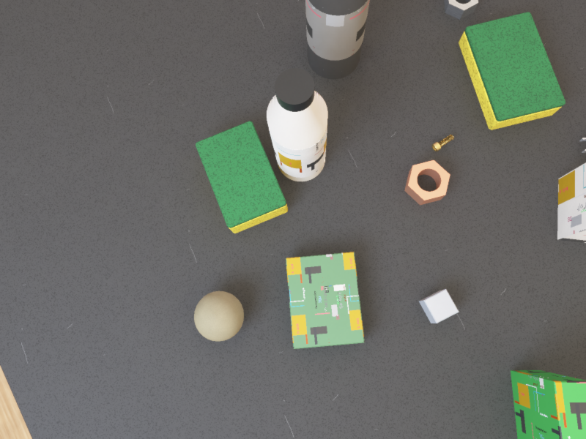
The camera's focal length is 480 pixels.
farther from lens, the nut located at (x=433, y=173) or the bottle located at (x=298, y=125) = The nut.
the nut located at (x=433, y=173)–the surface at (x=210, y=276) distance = 25.6 cm.
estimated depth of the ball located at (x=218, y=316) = 44.3 cm.
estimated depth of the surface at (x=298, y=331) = 45.7 cm.
